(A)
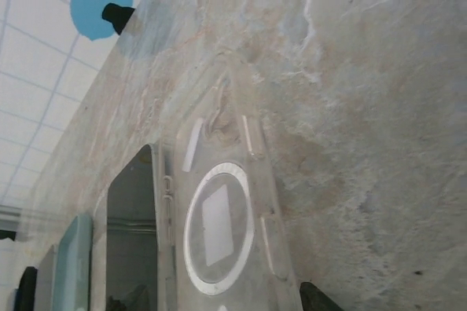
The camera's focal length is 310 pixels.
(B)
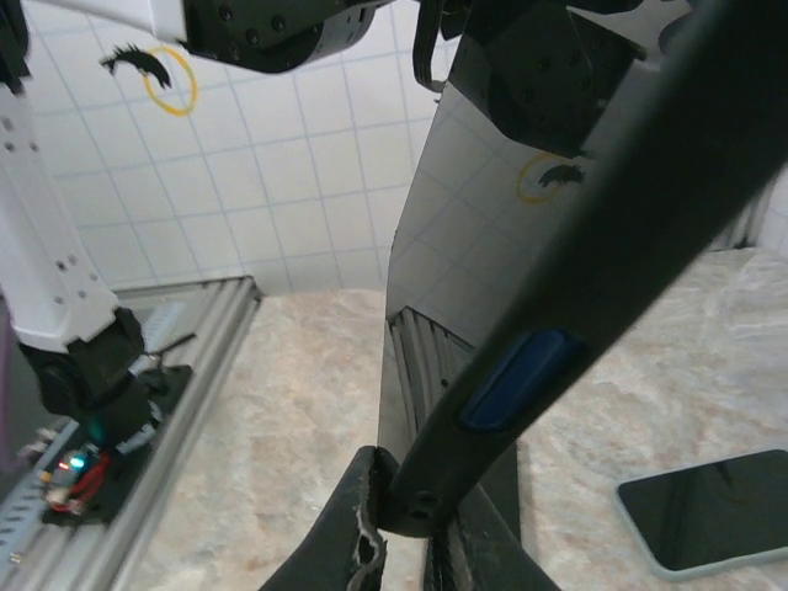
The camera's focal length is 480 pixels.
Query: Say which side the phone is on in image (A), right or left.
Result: left
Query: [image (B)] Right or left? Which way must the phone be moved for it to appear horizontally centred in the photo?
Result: left
